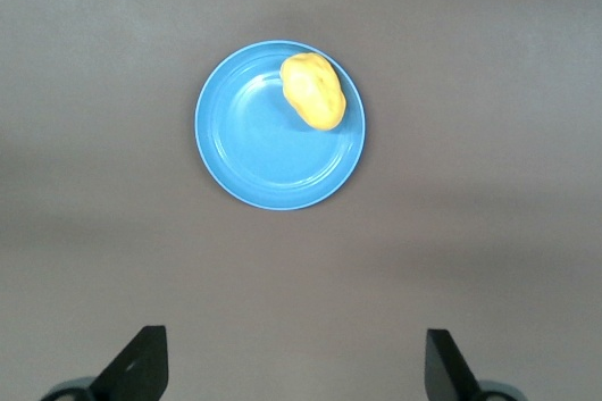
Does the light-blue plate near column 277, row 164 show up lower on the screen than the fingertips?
no
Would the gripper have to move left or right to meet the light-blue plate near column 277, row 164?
left
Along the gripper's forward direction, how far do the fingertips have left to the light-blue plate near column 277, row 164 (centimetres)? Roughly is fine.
approximately 38 cm
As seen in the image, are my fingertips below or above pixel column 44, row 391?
above
